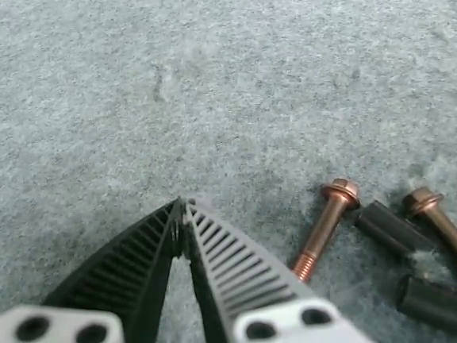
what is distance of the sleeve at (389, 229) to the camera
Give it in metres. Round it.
0.17 m

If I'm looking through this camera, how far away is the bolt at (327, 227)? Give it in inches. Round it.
7 in

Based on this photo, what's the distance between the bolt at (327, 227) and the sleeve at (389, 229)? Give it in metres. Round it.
0.03 m

